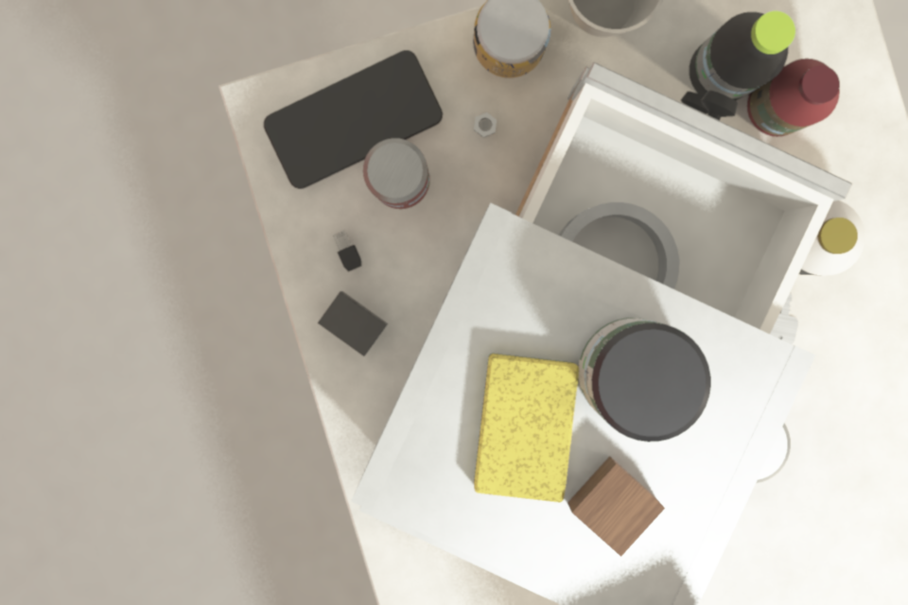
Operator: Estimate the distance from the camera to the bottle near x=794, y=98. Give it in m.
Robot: 1.25 metres
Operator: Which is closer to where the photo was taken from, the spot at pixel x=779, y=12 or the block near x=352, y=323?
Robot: the spot at pixel x=779, y=12
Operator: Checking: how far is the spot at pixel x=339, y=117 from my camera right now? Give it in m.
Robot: 1.38 metres
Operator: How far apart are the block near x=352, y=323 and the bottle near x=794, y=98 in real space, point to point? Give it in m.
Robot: 0.42 metres
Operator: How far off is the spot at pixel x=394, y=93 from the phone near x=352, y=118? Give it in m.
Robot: 0.04 metres
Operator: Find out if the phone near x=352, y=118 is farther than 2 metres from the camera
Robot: no
